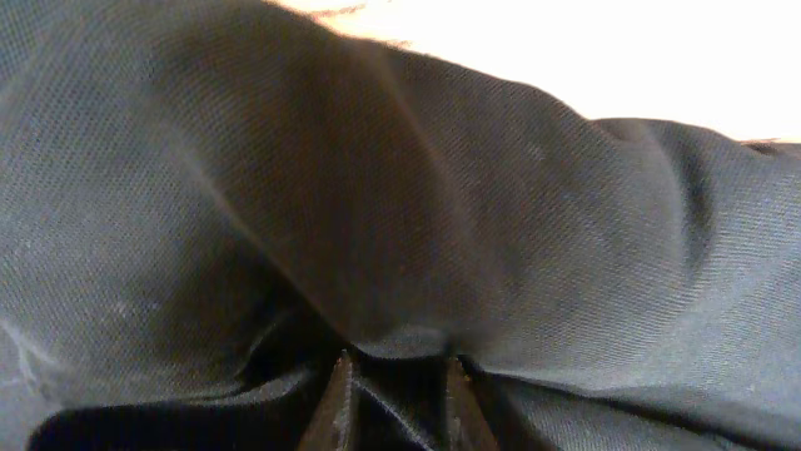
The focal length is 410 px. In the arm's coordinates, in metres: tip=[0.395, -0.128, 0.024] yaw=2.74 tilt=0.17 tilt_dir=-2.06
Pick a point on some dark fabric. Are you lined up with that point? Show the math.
Dark fabric: at (293, 194)
Where the gripper would land: (398, 370)
Offset right in the image ≈ -0.020 m
Offset up in the image ≈ 0.042 m
Image right, in the arm's axes = (cos(yaw), sin(yaw)) = (cos(2.74), sin(2.74)) = (-0.920, 0.391)
Image up, in the arm's axes = (-sin(yaw), cos(yaw)) = (-0.391, -0.920)
Move = offset right × image right + offset up × image up = -0.020 × (-0.920, 0.391) + 0.042 × (-0.391, -0.920) = (0.002, -0.046) m
Target = tip + move = (0.395, -0.128) + (0.002, -0.046) = (0.397, -0.174) m
Distance to move = √(0.002² + (-0.046)²) = 0.046 m
Lined up (within 0.02 m)? 0.046 ≥ 0.02, so no
